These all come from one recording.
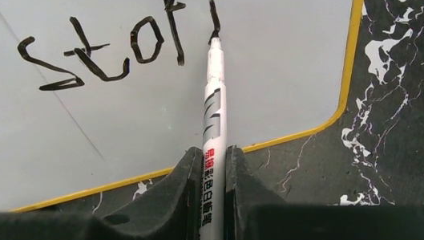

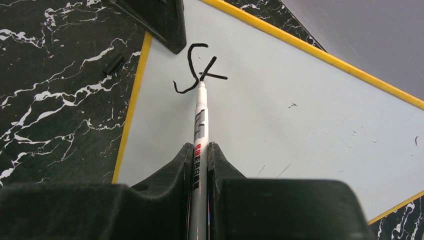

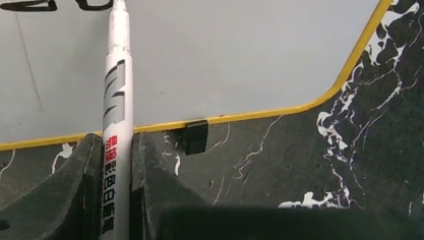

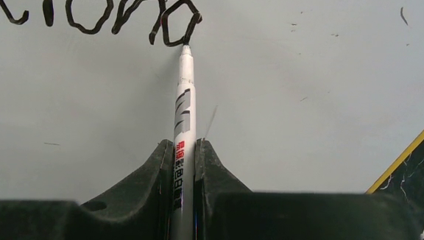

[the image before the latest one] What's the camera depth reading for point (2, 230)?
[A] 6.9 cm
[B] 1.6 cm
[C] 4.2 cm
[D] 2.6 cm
[A] 6.9 cm
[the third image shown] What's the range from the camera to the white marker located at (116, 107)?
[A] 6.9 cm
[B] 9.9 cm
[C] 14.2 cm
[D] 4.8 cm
[C] 14.2 cm
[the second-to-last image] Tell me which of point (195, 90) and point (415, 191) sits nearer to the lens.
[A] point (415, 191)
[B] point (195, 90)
[B] point (195, 90)
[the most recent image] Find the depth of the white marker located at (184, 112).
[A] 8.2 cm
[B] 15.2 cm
[B] 15.2 cm
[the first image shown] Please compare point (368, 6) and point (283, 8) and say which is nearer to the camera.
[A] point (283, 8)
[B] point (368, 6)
[A] point (283, 8)
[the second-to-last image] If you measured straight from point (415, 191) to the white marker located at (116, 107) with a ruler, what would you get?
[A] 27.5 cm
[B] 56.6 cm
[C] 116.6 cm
[A] 27.5 cm
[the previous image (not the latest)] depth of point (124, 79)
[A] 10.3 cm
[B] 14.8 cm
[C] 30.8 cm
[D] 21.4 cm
[B] 14.8 cm
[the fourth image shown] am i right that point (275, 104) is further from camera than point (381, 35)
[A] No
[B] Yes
[B] Yes
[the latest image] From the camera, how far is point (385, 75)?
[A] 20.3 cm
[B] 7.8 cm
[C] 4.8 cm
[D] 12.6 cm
[A] 20.3 cm
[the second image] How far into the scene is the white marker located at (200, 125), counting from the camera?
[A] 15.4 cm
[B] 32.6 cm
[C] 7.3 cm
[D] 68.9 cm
[A] 15.4 cm
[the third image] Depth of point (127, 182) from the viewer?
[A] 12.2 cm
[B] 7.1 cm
[A] 12.2 cm
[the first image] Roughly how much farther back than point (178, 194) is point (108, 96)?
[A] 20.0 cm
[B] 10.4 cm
[B] 10.4 cm
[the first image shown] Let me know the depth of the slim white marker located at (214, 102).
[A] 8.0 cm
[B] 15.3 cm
[B] 15.3 cm
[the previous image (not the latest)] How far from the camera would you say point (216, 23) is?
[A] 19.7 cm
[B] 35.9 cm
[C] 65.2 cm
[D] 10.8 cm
[A] 19.7 cm
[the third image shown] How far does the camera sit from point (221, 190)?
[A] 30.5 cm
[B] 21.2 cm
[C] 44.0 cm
[A] 30.5 cm
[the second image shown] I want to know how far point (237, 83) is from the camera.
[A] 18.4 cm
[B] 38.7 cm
[A] 18.4 cm
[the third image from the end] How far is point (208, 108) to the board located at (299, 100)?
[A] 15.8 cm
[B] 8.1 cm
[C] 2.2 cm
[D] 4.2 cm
[B] 8.1 cm
